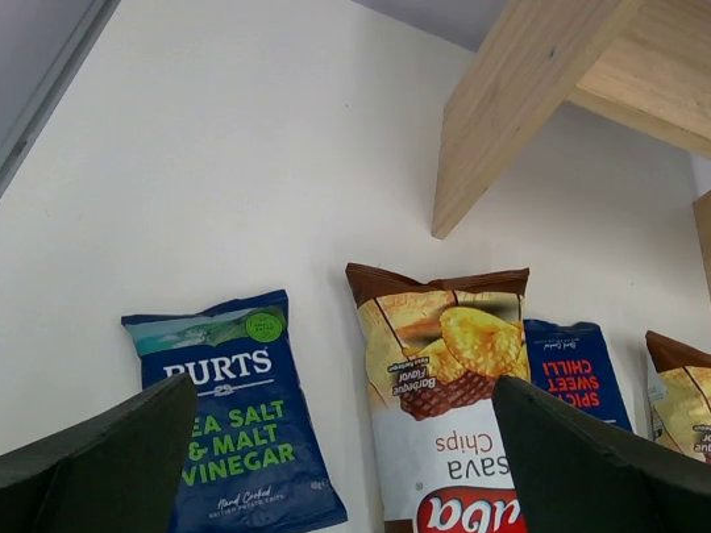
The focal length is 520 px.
<question>Under 0.2 m from my fingertips to the blue bag @ (254,486)? (yes/no)</question>
<answer>no</answer>
